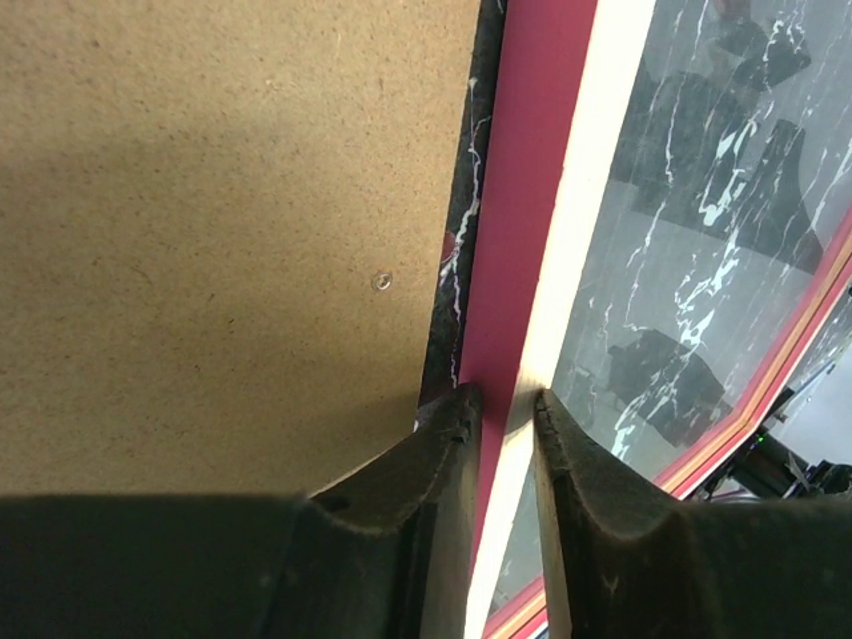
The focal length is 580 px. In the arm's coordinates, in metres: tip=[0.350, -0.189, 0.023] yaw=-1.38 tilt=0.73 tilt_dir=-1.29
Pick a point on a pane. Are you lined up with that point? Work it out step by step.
Pane: at (775, 85)
Spot straight below the gripper: (503, 393)
Gap right in the image ~ 0.125 m
Gap up in the image ~ 0.041 m
Image right, in the arm's axes = (cos(yaw), sin(yaw)) = (cos(-1.38), sin(-1.38)) = (0.190, -0.982)
Image up, in the arm's axes = (-sin(yaw), cos(yaw)) = (0.982, 0.190)
Move = gap right * image right + gap up * image up = 0.125 * (0.190, -0.982) + 0.041 * (0.982, 0.190) = (0.064, -0.115) m
New position = tip + move = (0.350, -0.189) + (0.064, -0.115) = (0.414, -0.304) m
Length of the move = sqrt(0.064**2 + (-0.115)**2) = 0.132 m
Lined up (within 0.02 m)? 0.132 >= 0.02, so no
